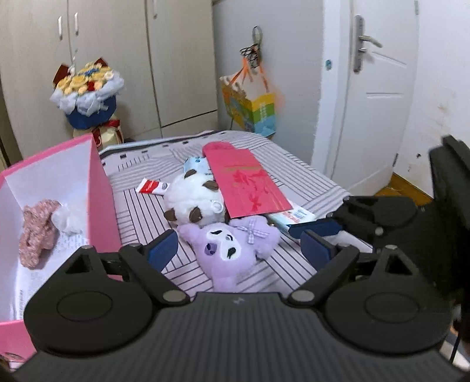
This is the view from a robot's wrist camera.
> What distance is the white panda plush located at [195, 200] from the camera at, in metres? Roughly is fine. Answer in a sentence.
The range from the camera to the white panda plush located at [195, 200] is 0.26 metres.
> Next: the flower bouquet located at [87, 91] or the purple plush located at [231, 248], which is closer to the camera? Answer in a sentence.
Out of the flower bouquet located at [87, 91] and the purple plush located at [231, 248], closest to the camera is the purple plush.
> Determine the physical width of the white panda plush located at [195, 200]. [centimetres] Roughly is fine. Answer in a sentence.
Side to side, the width of the white panda plush located at [195, 200] is about 8 centimetres.
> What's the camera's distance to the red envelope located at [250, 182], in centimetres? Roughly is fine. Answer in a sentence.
The estimated depth of the red envelope located at [250, 182] from the camera is 33 centimetres.
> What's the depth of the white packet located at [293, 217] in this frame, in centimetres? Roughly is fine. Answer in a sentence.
The distance between the lens and the white packet located at [293, 217] is 28 centimetres.
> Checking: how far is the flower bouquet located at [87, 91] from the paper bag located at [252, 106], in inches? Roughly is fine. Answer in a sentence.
Taking depth into account, the flower bouquet located at [87, 91] and the paper bag located at [252, 106] are 22 inches apart.
